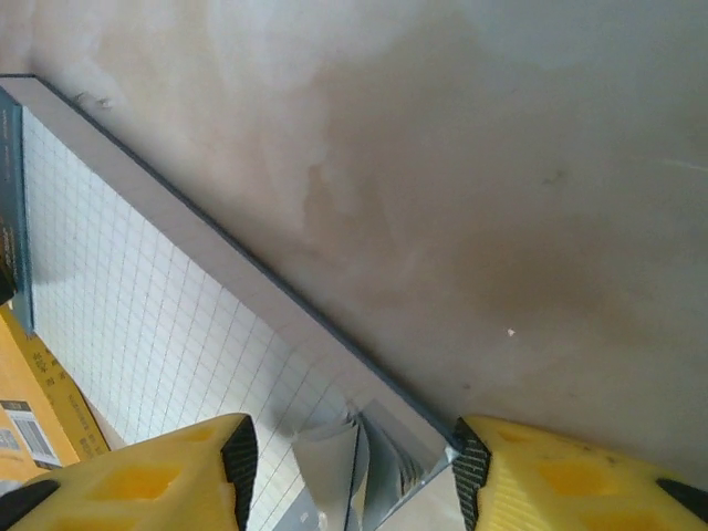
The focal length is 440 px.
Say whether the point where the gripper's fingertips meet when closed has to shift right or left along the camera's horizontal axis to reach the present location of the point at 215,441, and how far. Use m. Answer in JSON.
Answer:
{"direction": "left", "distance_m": 0.025}

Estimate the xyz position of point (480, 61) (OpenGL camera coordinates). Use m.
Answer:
(0.019, 0.031, -0.064)

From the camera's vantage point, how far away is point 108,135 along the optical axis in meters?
0.11

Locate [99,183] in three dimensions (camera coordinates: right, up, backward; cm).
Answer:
(-6.2, 2.1, -10.4)

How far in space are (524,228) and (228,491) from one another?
6.8cm

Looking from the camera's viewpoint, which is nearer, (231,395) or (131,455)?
(131,455)

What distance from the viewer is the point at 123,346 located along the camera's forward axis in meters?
0.13

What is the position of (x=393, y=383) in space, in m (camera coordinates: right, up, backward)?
(0.008, -0.024, -0.093)

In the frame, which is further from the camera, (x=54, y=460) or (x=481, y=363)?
(x=54, y=460)

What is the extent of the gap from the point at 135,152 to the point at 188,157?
0.79 inches

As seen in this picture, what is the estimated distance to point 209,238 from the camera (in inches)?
3.97

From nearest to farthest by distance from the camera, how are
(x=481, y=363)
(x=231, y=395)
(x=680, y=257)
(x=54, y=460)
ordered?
(x=680, y=257), (x=481, y=363), (x=231, y=395), (x=54, y=460)

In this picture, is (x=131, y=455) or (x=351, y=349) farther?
(x=351, y=349)

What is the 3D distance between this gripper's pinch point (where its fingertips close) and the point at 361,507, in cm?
1.7

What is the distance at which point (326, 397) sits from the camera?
8.9cm

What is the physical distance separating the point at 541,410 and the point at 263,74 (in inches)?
3.23

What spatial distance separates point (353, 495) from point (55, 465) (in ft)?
0.58

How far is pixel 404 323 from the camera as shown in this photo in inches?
3.44

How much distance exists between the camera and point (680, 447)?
68 millimetres

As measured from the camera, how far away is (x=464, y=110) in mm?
68

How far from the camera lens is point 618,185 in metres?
0.06

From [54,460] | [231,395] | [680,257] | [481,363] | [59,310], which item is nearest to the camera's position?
[680,257]

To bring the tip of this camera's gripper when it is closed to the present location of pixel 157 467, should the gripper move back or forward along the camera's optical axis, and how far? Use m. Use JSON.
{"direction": "back", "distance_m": 0.023}

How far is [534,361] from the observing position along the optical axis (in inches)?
2.99

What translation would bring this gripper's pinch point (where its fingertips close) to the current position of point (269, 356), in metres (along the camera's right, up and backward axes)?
(-0.019, 0.016, -0.002)

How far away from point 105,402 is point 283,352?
103 millimetres
